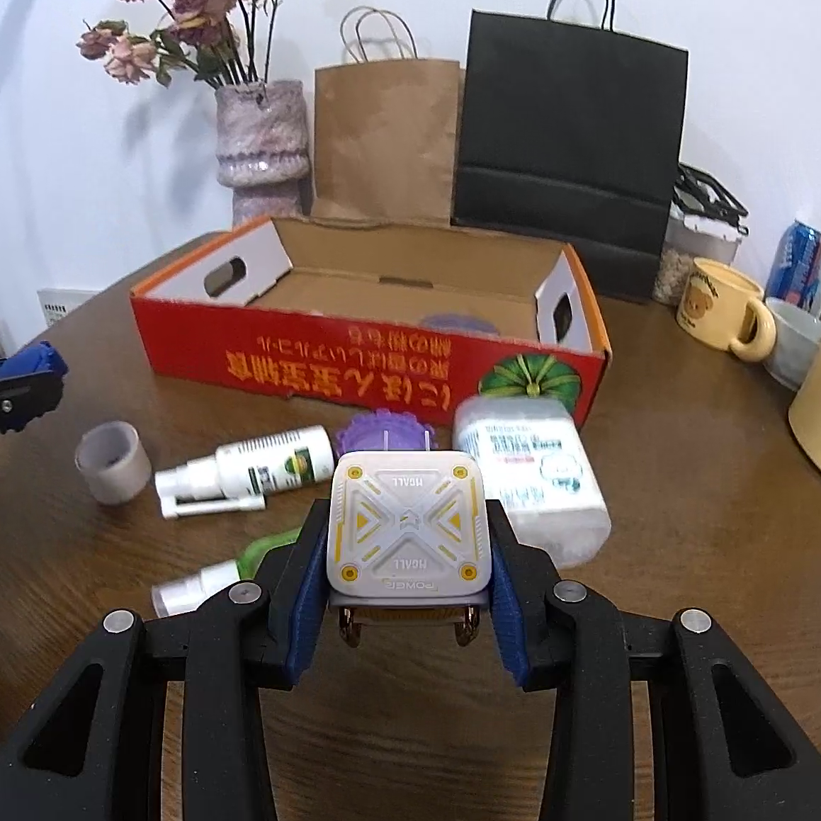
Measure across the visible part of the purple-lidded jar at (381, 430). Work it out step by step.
Real size ≈ 5.2 cm
Edges: (336, 434), (430, 427)
Apparent size = √((430 - 336)² + (434 - 427)²) = 94 px
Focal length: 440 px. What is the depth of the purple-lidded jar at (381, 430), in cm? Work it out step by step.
Depth = focal length · real size / apparent size = 440 · 5.2 / 94 = 24.3 cm
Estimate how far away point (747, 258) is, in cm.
48.7
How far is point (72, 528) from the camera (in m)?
0.19
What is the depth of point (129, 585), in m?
0.17
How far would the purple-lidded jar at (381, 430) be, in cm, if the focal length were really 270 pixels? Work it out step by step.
Depth = focal length · real size / apparent size = 270 · 5.2 / 94 = 14.9 cm
